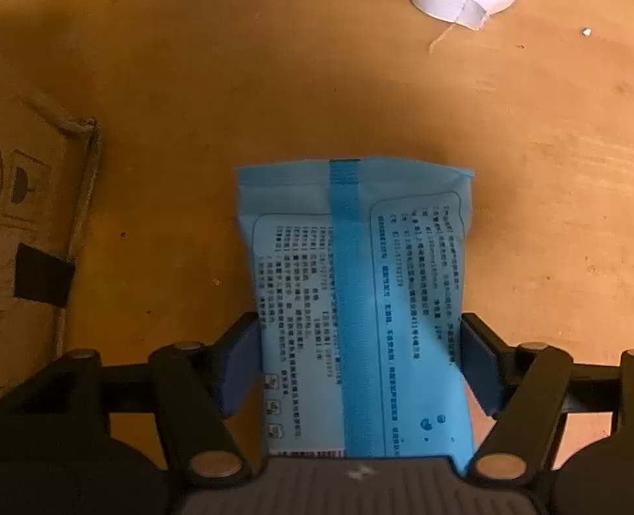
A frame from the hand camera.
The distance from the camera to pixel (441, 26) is 17 centimetres.
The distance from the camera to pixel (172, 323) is 17 centimetres.
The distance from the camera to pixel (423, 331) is 13 centimetres.
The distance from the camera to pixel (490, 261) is 17 centimetres.
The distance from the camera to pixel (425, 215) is 14 centimetres.
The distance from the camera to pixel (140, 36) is 18 centimetres.
